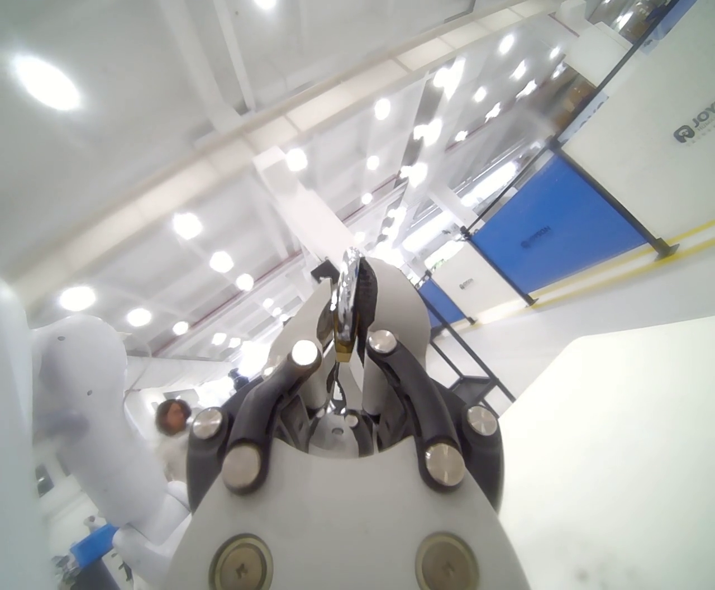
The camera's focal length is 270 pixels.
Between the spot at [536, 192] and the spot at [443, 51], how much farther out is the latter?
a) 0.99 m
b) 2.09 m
b
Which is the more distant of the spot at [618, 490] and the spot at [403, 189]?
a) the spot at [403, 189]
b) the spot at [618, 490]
a
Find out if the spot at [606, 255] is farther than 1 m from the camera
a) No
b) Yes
b
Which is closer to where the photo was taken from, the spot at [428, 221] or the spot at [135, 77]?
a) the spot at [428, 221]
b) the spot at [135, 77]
b
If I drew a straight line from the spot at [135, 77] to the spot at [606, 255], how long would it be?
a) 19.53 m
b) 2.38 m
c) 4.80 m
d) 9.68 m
c
